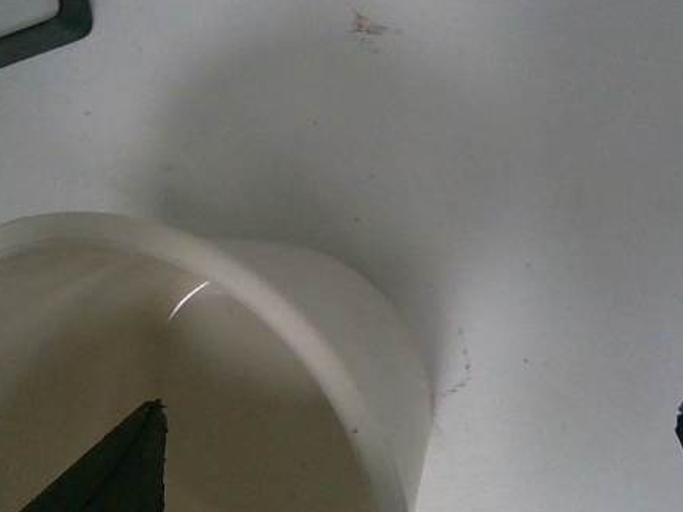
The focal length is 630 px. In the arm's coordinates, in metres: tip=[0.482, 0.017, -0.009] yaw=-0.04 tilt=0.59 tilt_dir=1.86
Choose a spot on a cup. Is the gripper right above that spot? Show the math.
Cup: pixel (315, 335)
Where the gripper would land: (395, 404)
Error right in the image ≈ -0.008 m
Error up in the image ≈ 0.013 m
Image right, in the arm's axes = (cos(yaw), sin(yaw)) = (cos(-0.04), sin(-0.04)) = (0.999, -0.040)
Image up, in the arm's axes = (-sin(yaw), cos(yaw)) = (0.040, 0.999)
Move = error right * image right + error up * image up = -0.008 * (0.999, -0.040) + 0.013 * (0.040, 0.999) = (-0.007, 0.013) m
New position = tip + move = (0.482, 0.017) + (-0.007, 0.013) = (0.475, 0.030) m
Distance to move = sqrt((-0.007)^2 + 0.013^2) = 0.015 m
Lined up (within 0.02 m)? 0.015 < 0.02, so yes
